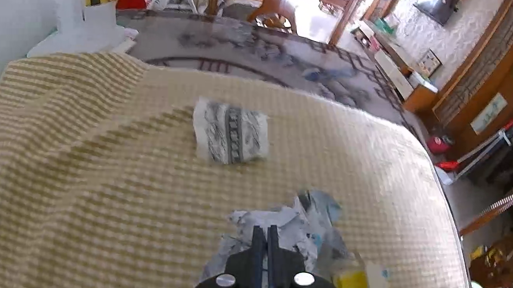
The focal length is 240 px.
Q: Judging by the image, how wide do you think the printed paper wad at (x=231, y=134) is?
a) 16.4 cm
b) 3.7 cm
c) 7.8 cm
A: c
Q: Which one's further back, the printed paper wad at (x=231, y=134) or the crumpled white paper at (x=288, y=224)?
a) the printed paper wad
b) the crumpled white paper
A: a
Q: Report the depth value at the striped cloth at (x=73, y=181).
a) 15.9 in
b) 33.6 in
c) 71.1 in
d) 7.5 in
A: d
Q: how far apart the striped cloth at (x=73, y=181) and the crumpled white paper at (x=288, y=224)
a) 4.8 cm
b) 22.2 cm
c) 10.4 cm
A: b
